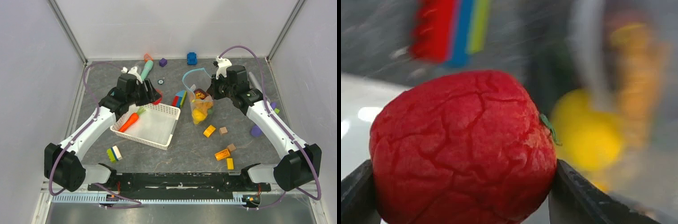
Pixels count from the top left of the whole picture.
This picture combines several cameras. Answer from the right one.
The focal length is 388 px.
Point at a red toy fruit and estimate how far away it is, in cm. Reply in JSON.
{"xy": [462, 159], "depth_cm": 11.2}
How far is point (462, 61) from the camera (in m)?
0.333
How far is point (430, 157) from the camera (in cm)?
11.3
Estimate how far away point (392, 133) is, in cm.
12.0
